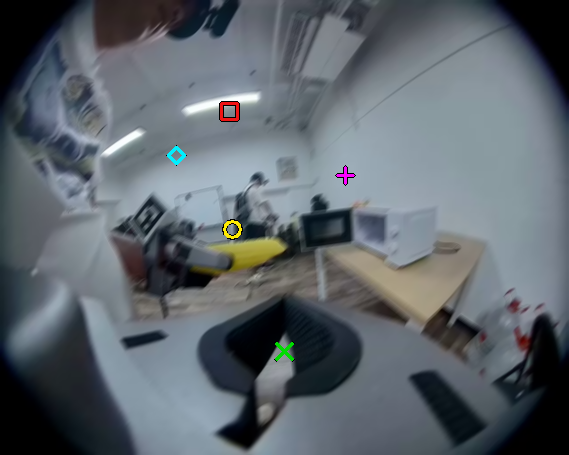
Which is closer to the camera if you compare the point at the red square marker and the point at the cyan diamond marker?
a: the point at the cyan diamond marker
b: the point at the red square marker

b: the point at the red square marker

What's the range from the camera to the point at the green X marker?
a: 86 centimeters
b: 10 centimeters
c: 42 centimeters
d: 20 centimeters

a: 86 centimeters

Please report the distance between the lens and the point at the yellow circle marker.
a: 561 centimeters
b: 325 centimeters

b: 325 centimeters

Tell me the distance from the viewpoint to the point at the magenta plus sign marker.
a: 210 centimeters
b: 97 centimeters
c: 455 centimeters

a: 210 centimeters

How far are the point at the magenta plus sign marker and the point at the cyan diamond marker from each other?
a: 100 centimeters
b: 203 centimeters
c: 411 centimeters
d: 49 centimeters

c: 411 centimeters

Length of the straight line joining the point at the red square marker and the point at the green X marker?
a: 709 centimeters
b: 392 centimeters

b: 392 centimeters

